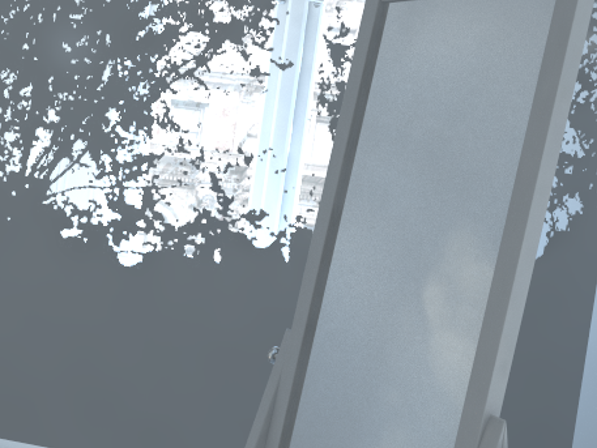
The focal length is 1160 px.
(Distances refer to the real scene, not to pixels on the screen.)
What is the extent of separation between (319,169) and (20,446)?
1.35 metres

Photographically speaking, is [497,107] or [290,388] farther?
[290,388]

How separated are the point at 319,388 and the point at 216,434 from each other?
4.85ft

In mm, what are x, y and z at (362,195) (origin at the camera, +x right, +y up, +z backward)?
(95, 43, -1758)

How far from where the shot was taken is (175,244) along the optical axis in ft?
10.4

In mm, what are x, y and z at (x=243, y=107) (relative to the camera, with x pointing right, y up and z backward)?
(-180, 381, -3788)

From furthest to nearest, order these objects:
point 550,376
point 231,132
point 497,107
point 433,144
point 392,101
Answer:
point 231,132, point 550,376, point 392,101, point 433,144, point 497,107

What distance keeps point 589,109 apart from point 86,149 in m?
1.34

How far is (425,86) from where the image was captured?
1670mm

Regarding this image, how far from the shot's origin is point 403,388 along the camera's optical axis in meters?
1.58

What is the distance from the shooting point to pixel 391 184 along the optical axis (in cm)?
170

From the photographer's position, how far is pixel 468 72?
1590 mm

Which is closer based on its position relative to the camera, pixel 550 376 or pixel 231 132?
pixel 550 376

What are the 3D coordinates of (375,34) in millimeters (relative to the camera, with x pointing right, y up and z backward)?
(118, 293, -1808)

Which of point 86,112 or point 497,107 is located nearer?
point 497,107

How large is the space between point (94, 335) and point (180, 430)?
1.17ft

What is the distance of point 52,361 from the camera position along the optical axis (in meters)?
3.22

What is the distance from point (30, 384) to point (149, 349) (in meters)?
0.36

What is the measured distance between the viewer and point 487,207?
4.92ft

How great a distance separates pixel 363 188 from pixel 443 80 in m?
0.22

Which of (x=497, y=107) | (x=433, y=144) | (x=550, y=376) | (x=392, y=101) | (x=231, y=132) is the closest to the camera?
(x=497, y=107)

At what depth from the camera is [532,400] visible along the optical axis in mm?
3079

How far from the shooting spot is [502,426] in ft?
4.59
